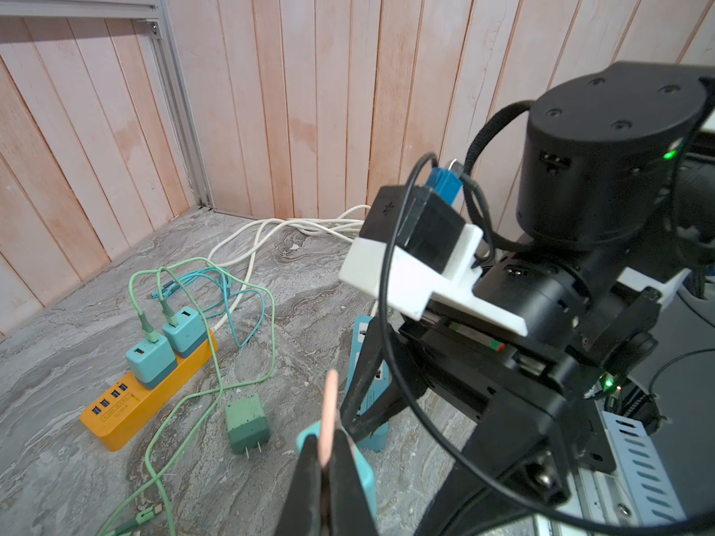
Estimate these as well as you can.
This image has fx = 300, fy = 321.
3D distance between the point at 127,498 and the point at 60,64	59 centimetres
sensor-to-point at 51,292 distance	46 centimetres
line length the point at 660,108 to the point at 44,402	57 centimetres
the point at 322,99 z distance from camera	58 centimetres
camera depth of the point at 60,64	43 centimetres
